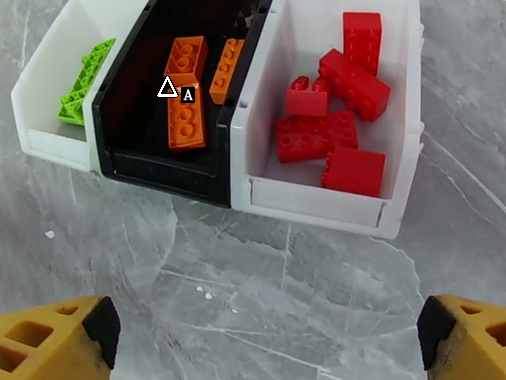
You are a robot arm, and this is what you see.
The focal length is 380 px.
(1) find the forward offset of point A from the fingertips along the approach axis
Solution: 28.8 cm
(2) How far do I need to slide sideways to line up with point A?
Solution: 10.0 cm to the left
